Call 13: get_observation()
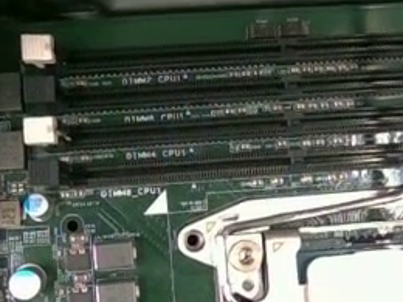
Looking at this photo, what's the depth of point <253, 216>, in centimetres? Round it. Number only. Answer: 16
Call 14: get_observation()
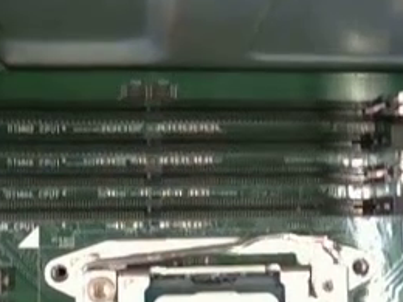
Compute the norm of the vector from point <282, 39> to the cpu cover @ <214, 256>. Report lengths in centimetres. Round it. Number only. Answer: 7
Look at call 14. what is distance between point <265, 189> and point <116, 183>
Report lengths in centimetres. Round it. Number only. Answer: 5
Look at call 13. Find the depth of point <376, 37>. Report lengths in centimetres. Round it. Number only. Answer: 17
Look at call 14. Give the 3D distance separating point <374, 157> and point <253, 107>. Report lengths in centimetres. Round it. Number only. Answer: 4
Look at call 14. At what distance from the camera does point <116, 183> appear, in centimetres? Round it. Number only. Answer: 19
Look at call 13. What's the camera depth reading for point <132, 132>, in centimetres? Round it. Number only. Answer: 16
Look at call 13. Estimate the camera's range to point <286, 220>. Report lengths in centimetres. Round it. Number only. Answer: 16
